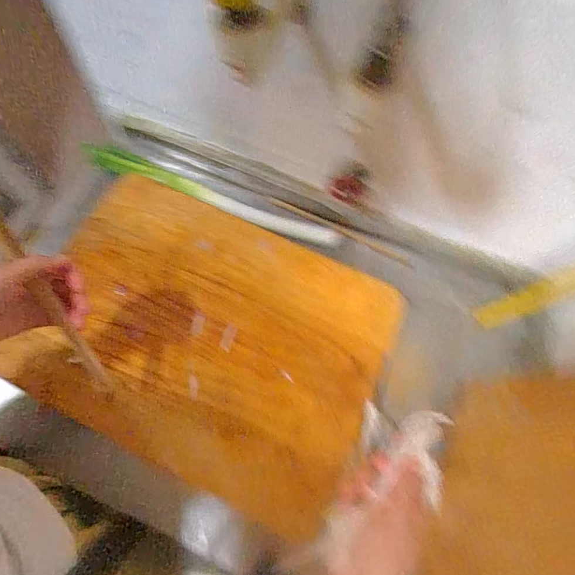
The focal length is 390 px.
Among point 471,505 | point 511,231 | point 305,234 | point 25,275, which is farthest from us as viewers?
point 305,234

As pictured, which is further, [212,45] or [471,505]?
[471,505]

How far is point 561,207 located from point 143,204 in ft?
1.778

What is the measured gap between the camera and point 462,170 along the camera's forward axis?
18.05 inches

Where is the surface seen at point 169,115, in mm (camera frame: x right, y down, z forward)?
(-171, -250, 558)

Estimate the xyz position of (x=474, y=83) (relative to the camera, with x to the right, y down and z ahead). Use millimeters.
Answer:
(178, -193, 360)

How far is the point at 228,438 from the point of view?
0.446 m

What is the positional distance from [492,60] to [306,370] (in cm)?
36.8

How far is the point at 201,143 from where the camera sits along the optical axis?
0.573 metres

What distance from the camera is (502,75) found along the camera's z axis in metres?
0.351

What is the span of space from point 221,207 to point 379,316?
0.889 feet

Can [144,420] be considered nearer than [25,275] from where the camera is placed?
No

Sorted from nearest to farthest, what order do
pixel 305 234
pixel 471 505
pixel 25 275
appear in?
pixel 25 275, pixel 471 505, pixel 305 234

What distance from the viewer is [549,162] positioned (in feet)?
1.383

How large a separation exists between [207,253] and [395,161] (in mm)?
269

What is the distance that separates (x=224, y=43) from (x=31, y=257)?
269 mm

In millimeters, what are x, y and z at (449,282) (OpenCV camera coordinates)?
(232, -7, 552)

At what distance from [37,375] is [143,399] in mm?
129

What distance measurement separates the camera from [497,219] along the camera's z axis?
19.28 inches

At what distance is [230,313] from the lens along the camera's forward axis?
49.3 cm

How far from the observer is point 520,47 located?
328 millimetres

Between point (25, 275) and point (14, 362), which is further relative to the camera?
point (14, 362)

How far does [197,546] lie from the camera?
43.7cm
